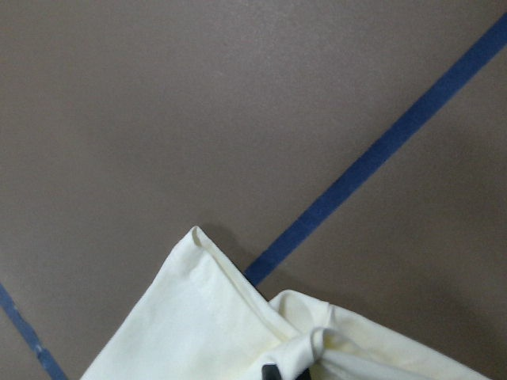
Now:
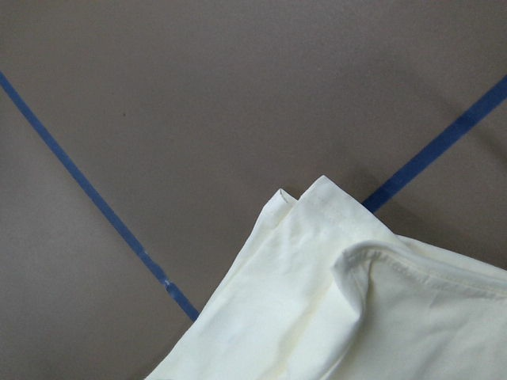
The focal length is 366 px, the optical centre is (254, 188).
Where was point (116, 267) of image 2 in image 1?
out of view
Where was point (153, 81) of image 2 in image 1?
[36, 95]
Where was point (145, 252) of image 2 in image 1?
[14, 307]
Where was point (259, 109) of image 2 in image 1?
[153, 128]
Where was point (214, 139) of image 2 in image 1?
[101, 165]
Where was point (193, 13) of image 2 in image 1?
[84, 17]
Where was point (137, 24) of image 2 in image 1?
[23, 30]
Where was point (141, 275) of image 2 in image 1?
[8, 337]
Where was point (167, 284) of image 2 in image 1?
[39, 351]
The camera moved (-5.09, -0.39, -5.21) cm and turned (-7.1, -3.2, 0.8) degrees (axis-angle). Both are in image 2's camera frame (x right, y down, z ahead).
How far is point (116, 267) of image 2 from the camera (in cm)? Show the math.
Match in image 1: out of view, so can't triangulate
Depth by eye ~ 32.1 cm
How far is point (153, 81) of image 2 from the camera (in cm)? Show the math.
Match in image 1: (36, 95)
Lens distortion: small
With the camera's turn undone = (36, 95) rotated by (7.1, 3.2, -0.8) degrees = (53, 52)
Disparity in x = 53 - 153 = -100 px
Pixels from centre = 53 - 254 = -201 px
Depth = (focal length * move right - pixels from centre * move ahead) / disparity = (366 * (-5.09) - (-201) * (-5.21)) / (-100) = (-1862.94 - 1047.21) / (-100) = -2910.15 / (-100) = 29.1 cm
